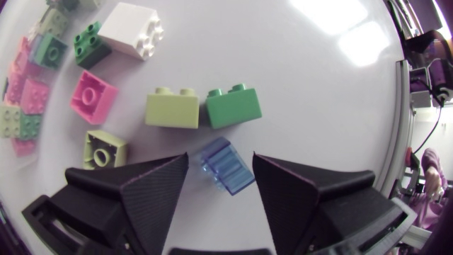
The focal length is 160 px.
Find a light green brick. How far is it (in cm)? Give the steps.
Location: (172, 108)
Edges: (171, 127), (173, 93)
Size in the image = sqrt((173 - 171)^2 + (127 - 93)^2) = 34 px
Real size ≈ 2.0 cm
Depth = focal length * real size / size in the image = 160 * 2.0 / 34 = 9.4 cm
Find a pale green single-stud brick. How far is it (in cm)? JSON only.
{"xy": [106, 148], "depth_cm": 9.3}
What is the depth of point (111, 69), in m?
0.113
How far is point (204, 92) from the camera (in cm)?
12.3
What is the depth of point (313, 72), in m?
0.138
